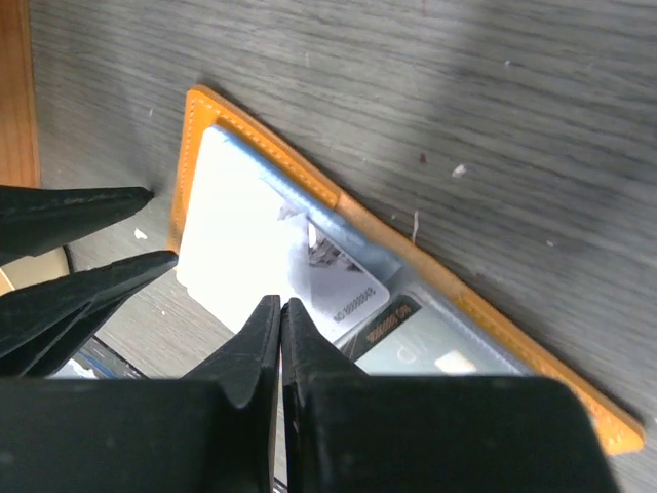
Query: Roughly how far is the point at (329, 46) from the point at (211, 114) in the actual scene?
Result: About 1.9 in.
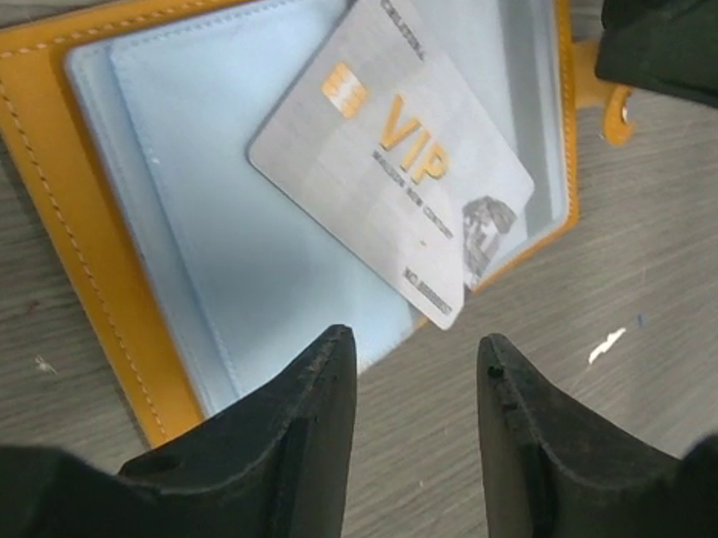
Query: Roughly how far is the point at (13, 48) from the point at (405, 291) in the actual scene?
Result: About 4.1 in.
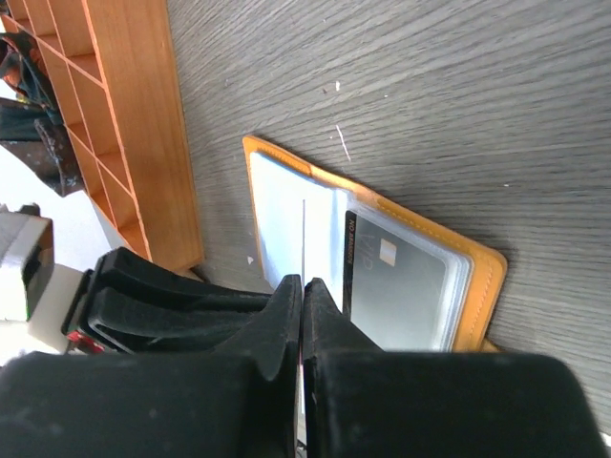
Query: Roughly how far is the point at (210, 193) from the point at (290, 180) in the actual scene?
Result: About 5.0 in.
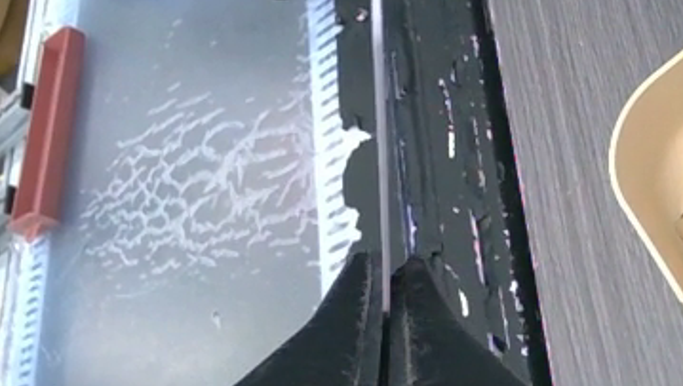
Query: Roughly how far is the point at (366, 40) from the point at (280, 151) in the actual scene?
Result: About 3.5 in.
